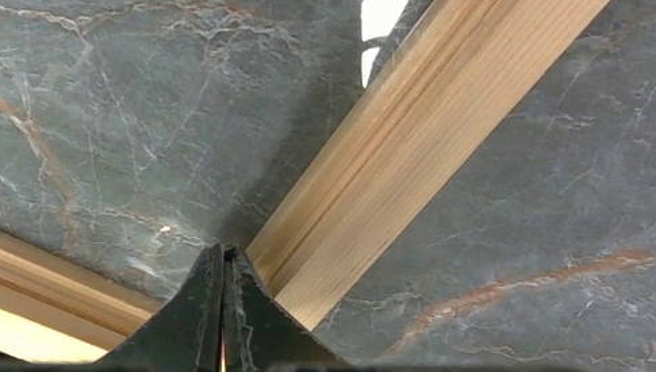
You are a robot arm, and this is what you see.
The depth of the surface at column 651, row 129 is 15.7 centimetres.
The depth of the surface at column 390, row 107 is 13.2 centimetres.
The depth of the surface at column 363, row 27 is 13.2 centimetres.
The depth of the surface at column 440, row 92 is 12.3 centimetres.
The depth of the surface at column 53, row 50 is 12.3 centimetres.
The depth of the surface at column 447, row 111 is 12.3 centimetres.
